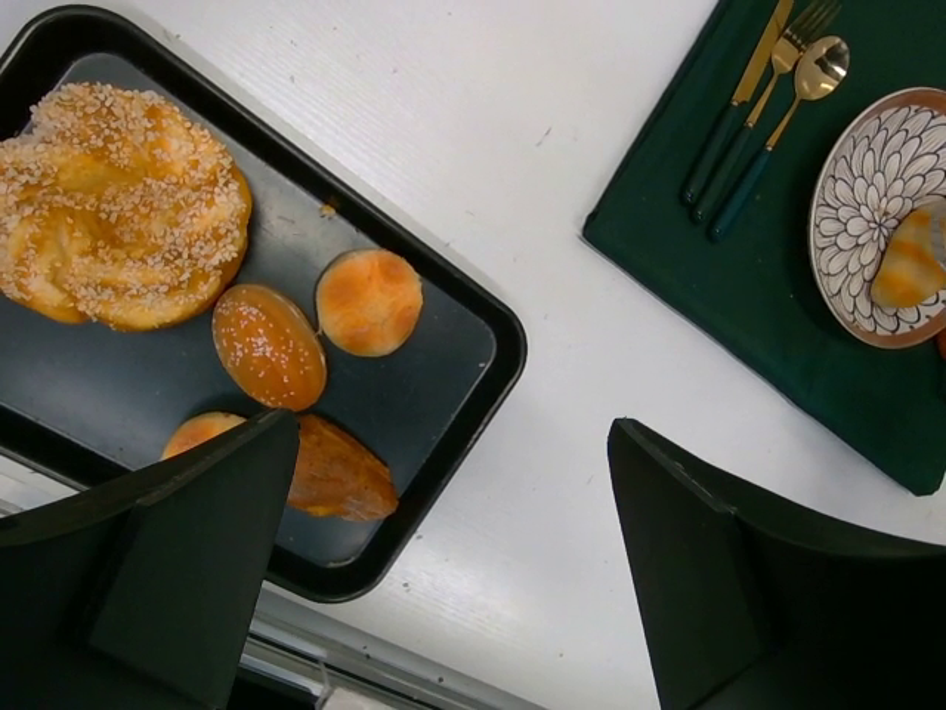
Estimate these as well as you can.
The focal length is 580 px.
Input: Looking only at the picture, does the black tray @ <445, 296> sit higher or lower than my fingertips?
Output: higher
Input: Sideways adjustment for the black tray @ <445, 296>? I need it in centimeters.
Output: 1.5 to the left
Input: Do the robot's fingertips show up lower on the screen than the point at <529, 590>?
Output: no
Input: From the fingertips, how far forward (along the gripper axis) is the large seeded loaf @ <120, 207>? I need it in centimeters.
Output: 16.8
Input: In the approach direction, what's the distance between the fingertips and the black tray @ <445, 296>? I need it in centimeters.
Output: 20.9
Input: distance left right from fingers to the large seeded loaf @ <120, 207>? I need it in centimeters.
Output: 17.9 to the left
